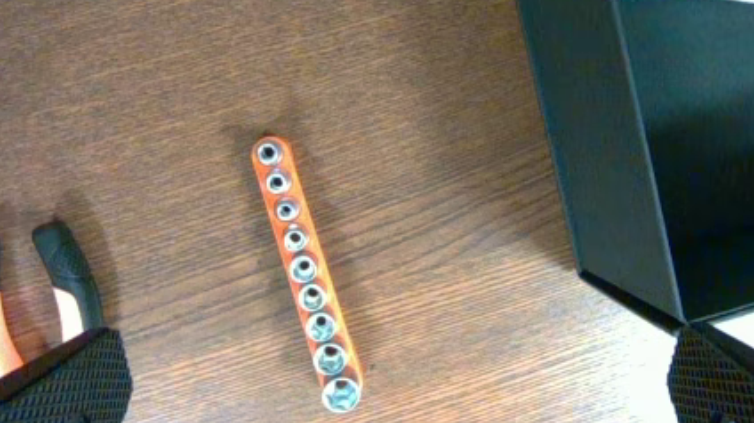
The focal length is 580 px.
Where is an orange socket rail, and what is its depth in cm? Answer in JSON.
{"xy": [272, 160], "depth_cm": 24.1}
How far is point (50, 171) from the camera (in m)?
0.250
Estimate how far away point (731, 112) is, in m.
0.274
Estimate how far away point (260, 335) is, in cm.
26.0
